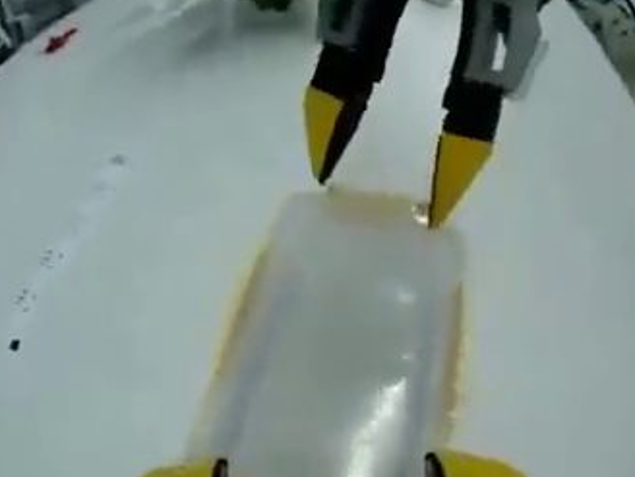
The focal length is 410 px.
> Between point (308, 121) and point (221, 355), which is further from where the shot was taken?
point (221, 355)
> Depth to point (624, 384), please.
8.7 inches
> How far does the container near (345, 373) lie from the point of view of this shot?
9.6 inches
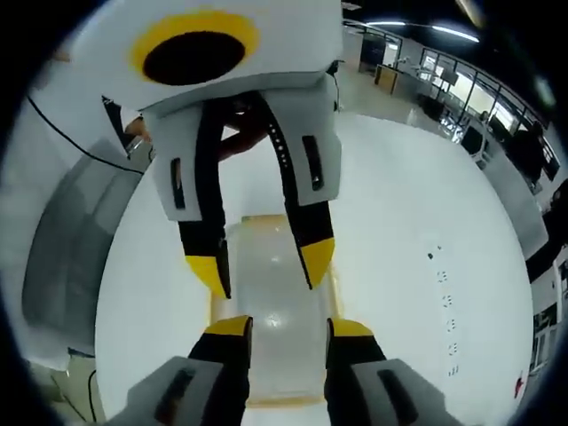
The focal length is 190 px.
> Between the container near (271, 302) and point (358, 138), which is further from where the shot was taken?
point (358, 138)
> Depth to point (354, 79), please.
124.4 inches
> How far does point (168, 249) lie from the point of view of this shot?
10.0 inches
